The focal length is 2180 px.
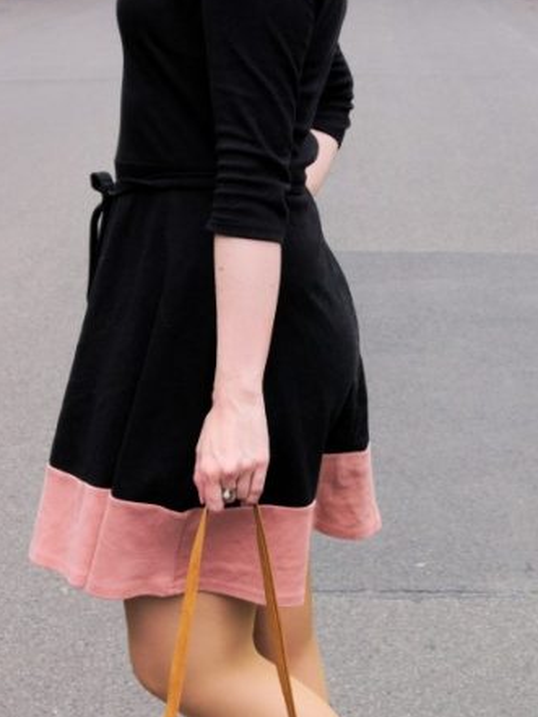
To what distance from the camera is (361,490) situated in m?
3.06

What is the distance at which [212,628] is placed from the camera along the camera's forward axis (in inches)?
111

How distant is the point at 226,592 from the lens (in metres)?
2.82

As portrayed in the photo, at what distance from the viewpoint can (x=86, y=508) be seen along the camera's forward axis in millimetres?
2812

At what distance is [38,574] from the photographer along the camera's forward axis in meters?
5.45

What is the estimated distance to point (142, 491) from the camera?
276cm

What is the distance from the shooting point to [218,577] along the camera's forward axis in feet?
9.22

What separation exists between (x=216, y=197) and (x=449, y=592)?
292 centimetres

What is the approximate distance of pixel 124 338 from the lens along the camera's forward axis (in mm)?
2768

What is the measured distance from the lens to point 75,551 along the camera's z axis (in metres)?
2.82

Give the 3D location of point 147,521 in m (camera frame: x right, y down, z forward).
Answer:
(-0.16, 0.21, 2.77)

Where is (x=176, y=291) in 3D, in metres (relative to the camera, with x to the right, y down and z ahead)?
(-0.12, -0.08, 2.71)

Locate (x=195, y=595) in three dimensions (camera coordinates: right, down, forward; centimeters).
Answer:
(-9, 30, 279)
